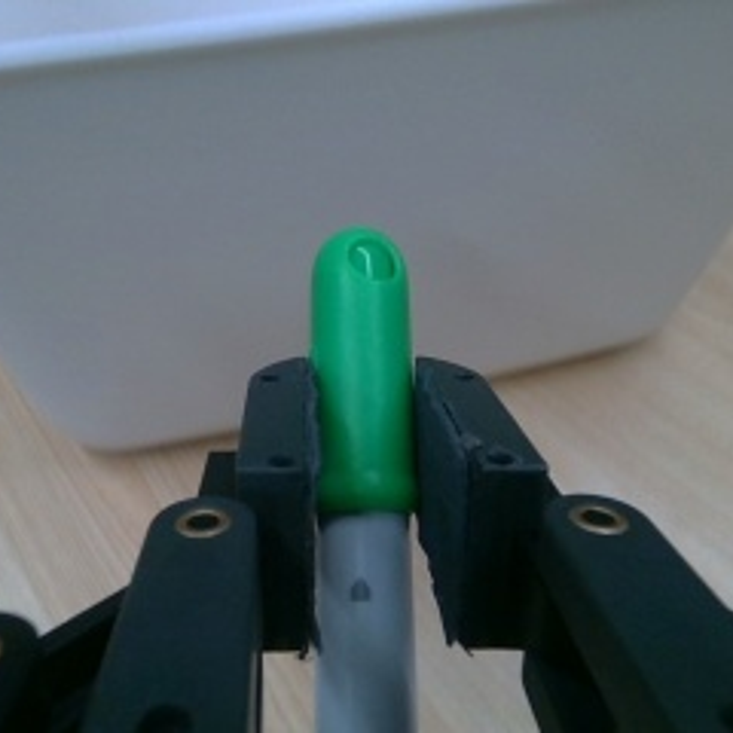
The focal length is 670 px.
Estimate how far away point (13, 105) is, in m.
0.119
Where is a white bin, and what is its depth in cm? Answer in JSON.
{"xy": [120, 160], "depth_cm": 13.3}
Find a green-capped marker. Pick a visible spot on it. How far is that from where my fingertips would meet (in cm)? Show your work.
Where the fingertips would meet: at (359, 405), depth ≈ 11.2 cm
Green-capped marker: at (358, 355), depth ≈ 10.1 cm
Ahead = object depth - fingertip depth = 10.1 - 11.2 = -1.1 cm
Right of the fingertips ≈ -0.1 cm
Down from the fingertips ≈ -0.8 cm
Distance = sqrt(ahead^2 + right^2 + down^2) = sqrt((-1.1)^2 + (-0.1)^2 + (-0.8)^2) = 1.4 cm
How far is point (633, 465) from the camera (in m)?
0.227
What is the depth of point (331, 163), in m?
0.145
